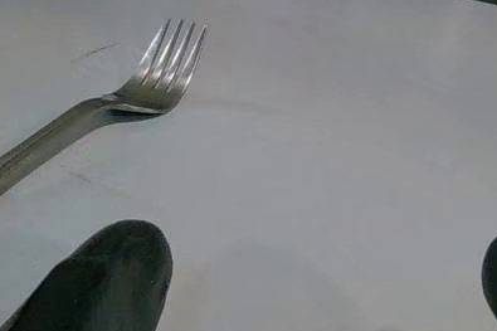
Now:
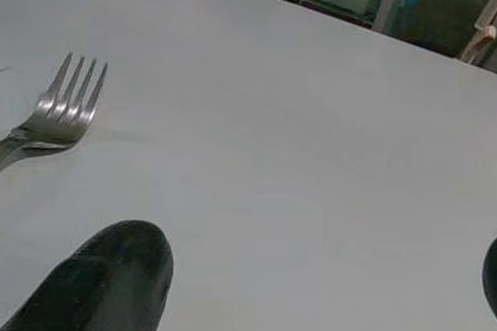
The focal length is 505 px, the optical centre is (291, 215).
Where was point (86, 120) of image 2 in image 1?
[182, 85]
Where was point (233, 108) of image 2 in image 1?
[333, 72]
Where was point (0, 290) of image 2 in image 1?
hidden
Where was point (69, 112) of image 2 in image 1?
[165, 78]
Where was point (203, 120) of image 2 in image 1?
[304, 83]
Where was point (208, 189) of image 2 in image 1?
[319, 146]
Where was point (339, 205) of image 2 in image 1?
[466, 161]
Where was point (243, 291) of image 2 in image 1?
[375, 247]
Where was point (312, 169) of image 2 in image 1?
[429, 126]
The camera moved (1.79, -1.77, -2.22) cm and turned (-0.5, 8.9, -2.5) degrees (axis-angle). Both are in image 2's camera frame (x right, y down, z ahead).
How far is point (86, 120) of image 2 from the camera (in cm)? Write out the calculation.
Match in image 1: (182, 85)
Lens distortion: small
With the camera's turn undone = (182, 85) rotated by (0.5, -8.9, 2.5) degrees = (102, 67)
Parallax in y = 67 - 120 = -53 px
Pixels from centre = 67 - 215 = -148 px
Depth = (focal length × move down - pixels from centre × move ahead) / parallax = (505 × (-1.77) - (-148) × (-2.22)) / (-53) = (-893.85 - 328.56) / (-53) = -1222.41 / (-53) = 23.1 cm
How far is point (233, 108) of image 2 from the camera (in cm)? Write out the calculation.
Match in image 1: (333, 72)
Lens distortion: small
With the camera's turn undone = (333, 72) rotated by (0.5, -8.9, 2.5) degrees = (261, 68)
Parallax in y = 68 - 108 = -40 px
Pixels from centre = 68 - 215 = -147 px
Depth = (focal length × move down - pixels from centre × move ahead) / parallax = (505 × (-1.77) - (-147) × (-2.22)) / (-40) = (-893.85 - 326.34) / (-40) = -1220.19 / (-40) = 30.5 cm
